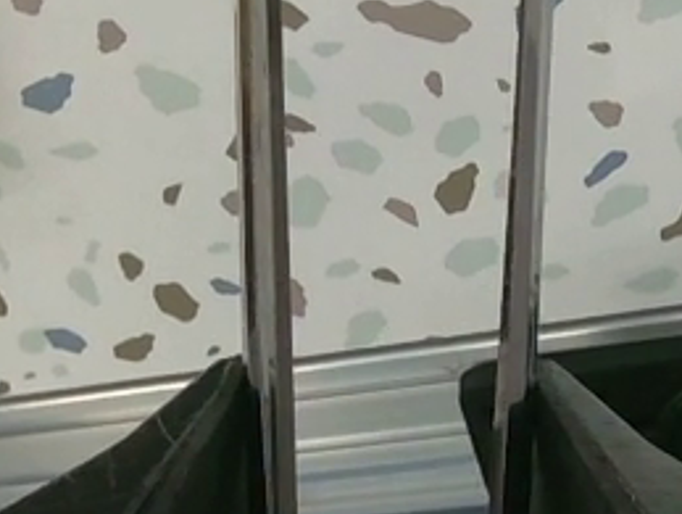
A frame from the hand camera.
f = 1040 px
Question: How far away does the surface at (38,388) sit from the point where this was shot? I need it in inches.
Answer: 16.1in

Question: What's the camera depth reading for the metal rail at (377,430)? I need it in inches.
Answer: 15.8in

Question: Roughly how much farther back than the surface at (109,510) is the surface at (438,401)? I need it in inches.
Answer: 11.7in

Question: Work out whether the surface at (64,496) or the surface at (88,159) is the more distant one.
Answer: the surface at (88,159)

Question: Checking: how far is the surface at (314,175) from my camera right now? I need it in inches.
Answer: 13.0in

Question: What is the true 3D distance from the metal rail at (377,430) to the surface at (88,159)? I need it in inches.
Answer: 6.0in

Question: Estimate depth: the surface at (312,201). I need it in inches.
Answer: 13.2in

